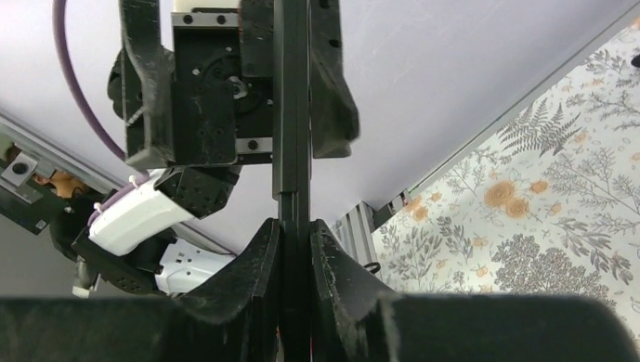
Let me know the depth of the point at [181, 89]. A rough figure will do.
It's about 23 cm away.
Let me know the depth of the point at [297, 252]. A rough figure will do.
It's about 12 cm away.
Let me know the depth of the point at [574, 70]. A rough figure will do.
It's about 61 cm away.
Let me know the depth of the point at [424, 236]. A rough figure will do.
It's about 65 cm away.
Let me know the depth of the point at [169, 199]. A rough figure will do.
It's about 39 cm away.
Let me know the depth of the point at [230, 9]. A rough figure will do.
It's about 25 cm away.
